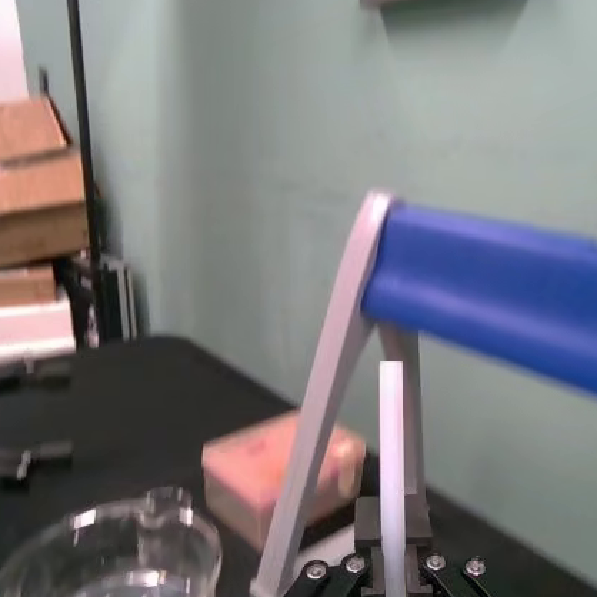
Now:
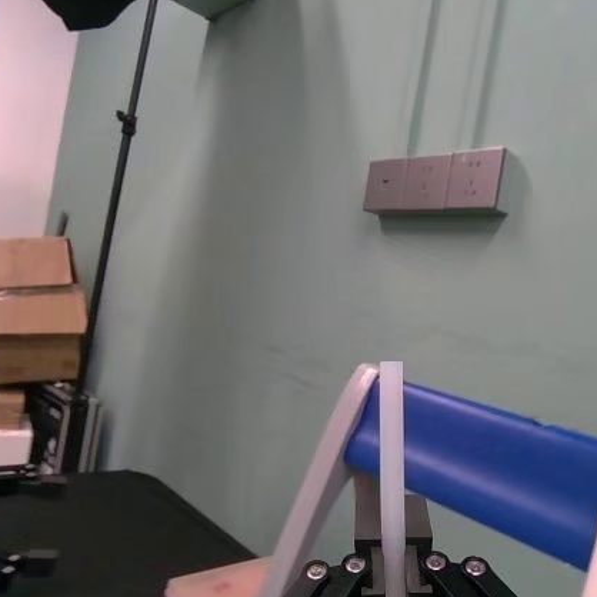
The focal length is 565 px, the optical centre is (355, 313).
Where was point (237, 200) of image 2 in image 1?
[216, 19]
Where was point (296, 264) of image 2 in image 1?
[294, 87]
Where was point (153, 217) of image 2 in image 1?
[132, 57]
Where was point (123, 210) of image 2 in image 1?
[99, 54]
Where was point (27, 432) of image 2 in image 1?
[65, 304]
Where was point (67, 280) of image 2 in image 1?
[61, 143]
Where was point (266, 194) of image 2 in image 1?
[246, 6]
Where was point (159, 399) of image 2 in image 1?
[182, 255]
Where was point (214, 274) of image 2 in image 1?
[209, 113]
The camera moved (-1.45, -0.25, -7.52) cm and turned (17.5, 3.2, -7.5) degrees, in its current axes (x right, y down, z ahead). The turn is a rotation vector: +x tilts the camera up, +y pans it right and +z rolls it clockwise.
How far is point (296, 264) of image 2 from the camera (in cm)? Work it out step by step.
Same point in image 1: (294, 87)
Lens distortion: small
Corrected for the turn = (294, 87) rotated by (-17.5, -3.2, 7.5) degrees = (284, 262)
Shift in x = 284 - 296 = -12 px
Pixels from centre = 284 - 355 = -71 px
Depth = (focal length * move right - pixels from centre * move ahead) / shift = (565 * (-1.45) - (-71) * (-7.52)) / (-12) = (-819.25 - 533.92) / (-12) = -1353.17 / (-12) = 112.8 cm
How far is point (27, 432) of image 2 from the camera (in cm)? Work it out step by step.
Same point in image 1: (65, 304)
Lens distortion: small
Corrected for the turn = (65, 304) rotated by (-17.5, -3.2, 7.5) degrees = (6, 440)
Shift in x = 6 - 27 = -21 px
Pixels from centre = 6 - 355 = -349 px
Depth = (focal length * move right - pixels from centre * move ahead) / shift = (565 * (-1.45) - (-349) * (-7.52)) / (-21) = (-819.25 - 2624.48) / (-21) = -3443.73 / (-21) = 164.0 cm
